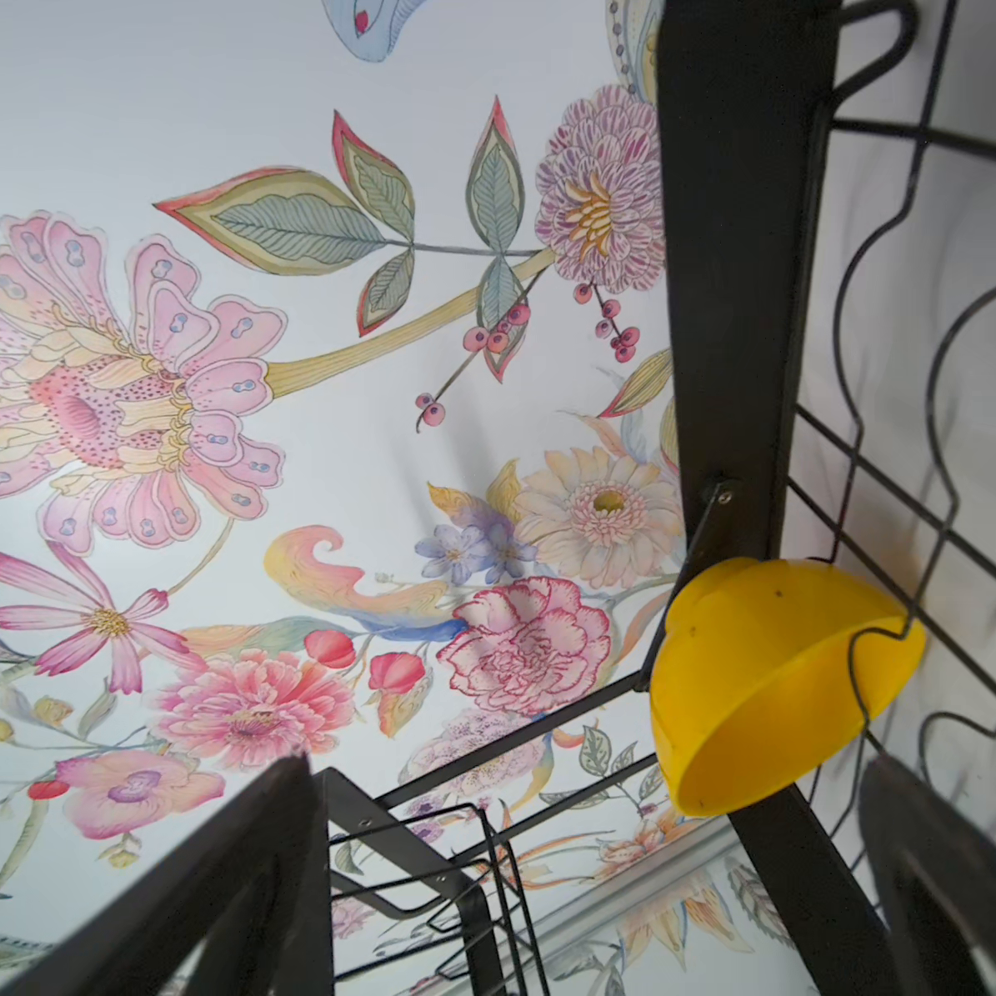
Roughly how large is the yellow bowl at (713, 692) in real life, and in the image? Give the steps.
Real size ≈ 10.8 cm
Opposite edges: (706, 816), (809, 561)
Size in pixels = √((809 - 706)² + (816 - 561)²) = 275 px
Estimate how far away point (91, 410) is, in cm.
25.5
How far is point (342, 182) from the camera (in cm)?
24.7
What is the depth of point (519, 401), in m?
0.331
